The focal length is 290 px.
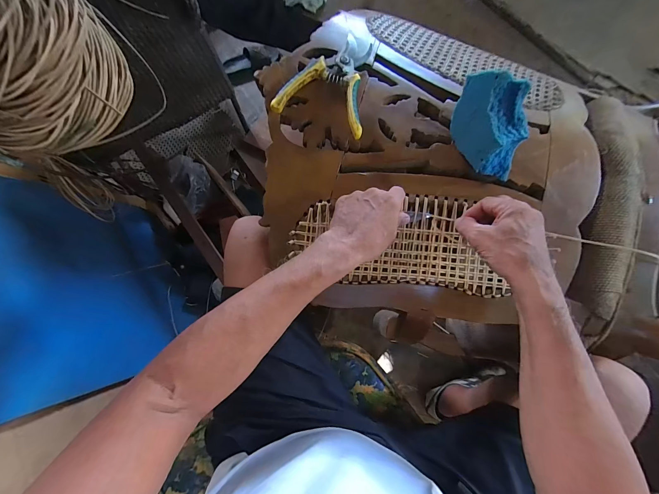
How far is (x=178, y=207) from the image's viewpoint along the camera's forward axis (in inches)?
30.18

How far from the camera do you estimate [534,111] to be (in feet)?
1.580

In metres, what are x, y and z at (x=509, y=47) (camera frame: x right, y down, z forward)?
(0.710, -0.788, 1.155)

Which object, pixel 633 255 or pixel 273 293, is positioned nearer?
pixel 273 293

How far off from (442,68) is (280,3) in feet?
2.164

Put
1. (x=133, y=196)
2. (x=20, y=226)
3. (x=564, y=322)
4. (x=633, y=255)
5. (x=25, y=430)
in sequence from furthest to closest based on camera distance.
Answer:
(x=133, y=196)
(x=20, y=226)
(x=25, y=430)
(x=633, y=255)
(x=564, y=322)

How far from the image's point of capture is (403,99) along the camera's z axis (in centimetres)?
46.2

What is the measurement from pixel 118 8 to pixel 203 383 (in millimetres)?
752

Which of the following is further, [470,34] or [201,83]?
[470,34]

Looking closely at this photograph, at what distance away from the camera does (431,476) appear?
1.307 ft

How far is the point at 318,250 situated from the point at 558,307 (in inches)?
9.73

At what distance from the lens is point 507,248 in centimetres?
32.4

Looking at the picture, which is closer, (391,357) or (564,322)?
(564,322)

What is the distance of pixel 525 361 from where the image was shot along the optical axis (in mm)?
314

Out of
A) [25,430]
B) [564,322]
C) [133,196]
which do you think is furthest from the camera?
[133,196]

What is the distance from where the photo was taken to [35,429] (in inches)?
18.59

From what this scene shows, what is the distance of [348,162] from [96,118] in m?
0.406

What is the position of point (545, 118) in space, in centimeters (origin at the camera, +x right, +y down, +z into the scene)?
(35.0, -20.8, 47.5)

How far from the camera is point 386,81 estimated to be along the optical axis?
0.471 meters

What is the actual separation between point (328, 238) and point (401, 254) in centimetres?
14.9

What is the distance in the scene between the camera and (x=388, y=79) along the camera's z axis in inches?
18.58

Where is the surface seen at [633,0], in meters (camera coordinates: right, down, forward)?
(1.349, -1.093, 1.298)

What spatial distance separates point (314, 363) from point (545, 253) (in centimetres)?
37.1
